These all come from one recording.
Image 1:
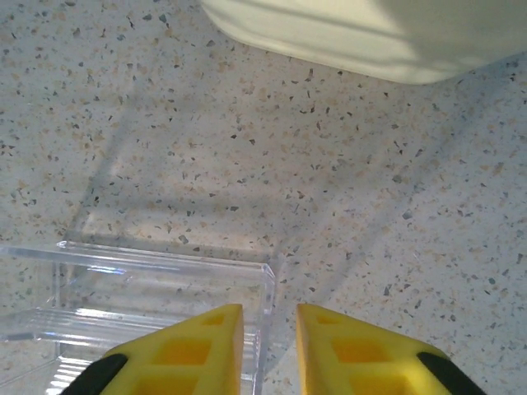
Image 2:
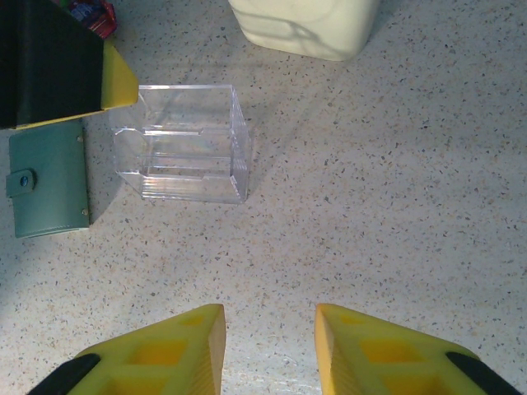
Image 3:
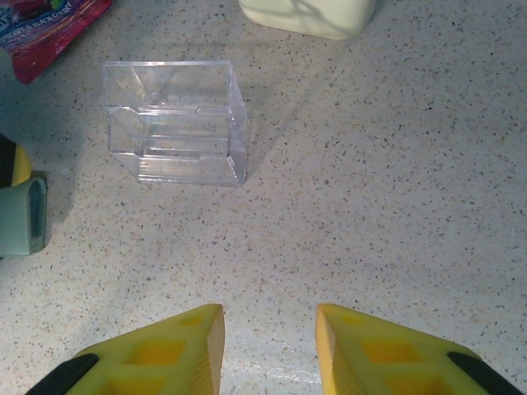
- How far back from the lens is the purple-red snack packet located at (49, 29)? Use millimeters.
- 287 mm
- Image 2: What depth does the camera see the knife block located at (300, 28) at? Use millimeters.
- 251 mm
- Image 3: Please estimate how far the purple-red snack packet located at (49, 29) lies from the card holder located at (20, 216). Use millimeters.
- 170 mm
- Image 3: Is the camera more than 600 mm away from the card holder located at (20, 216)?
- no
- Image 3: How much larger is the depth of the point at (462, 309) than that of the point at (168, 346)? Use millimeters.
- 177 mm
